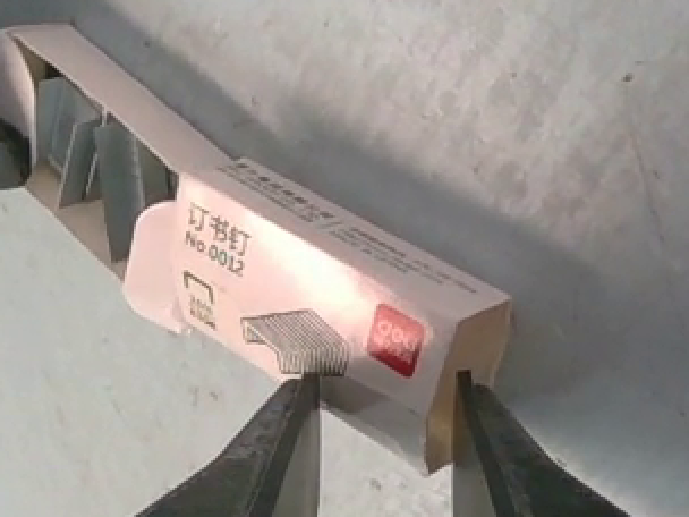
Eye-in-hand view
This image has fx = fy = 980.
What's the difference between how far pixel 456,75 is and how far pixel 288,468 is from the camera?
My estimate is 0.031 meters.
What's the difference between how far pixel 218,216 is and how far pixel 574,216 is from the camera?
My estimate is 0.024 meters.
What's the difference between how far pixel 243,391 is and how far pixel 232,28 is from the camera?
My estimate is 0.029 meters.
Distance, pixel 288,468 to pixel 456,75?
Around 0.061 meters, point to point.
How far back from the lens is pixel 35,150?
The depth is 0.194 meters.
